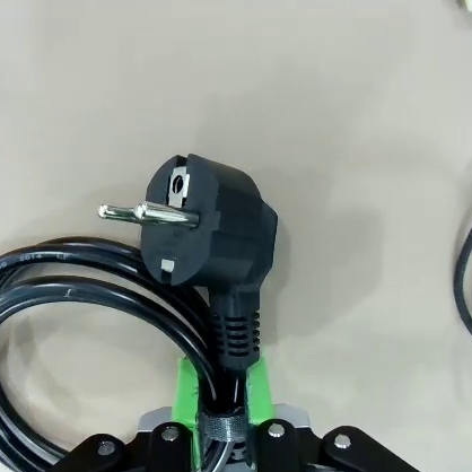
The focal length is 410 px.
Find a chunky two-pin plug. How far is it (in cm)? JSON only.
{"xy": [207, 220], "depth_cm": 10.6}
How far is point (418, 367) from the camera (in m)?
0.17
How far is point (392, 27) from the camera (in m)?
0.12
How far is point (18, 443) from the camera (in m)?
0.16
